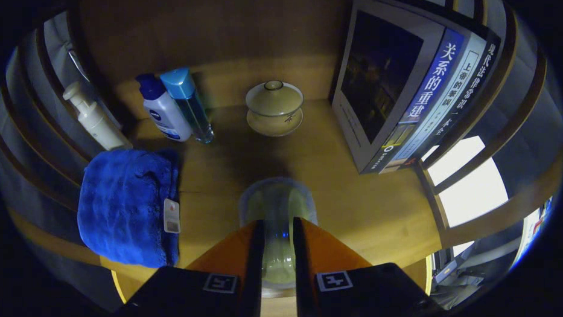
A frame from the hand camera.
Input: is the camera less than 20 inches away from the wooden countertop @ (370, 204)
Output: yes
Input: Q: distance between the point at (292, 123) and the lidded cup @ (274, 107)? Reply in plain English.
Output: It's about 2.0 inches.
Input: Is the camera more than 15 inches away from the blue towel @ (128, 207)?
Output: no
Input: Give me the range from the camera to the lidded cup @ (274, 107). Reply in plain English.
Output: 10.5 inches, roughly.
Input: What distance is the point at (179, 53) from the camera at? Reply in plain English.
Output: 9.5 inches, roughly.
